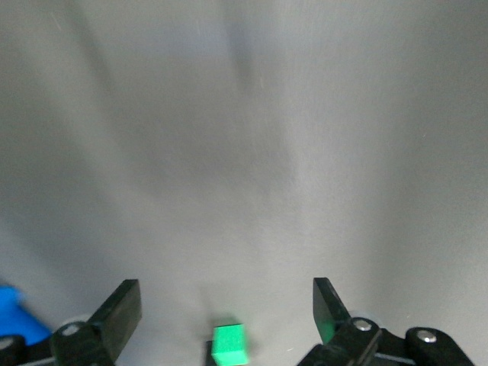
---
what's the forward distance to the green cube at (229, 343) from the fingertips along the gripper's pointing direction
approximately 19.3 cm
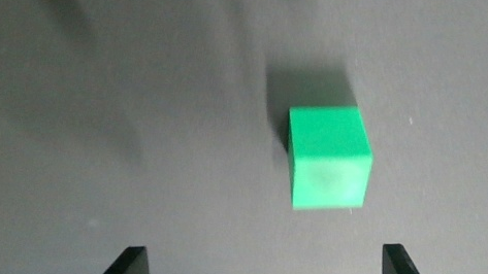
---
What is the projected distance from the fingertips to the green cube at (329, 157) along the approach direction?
approximately 1.3 cm
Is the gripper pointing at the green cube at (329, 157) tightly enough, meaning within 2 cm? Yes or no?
no
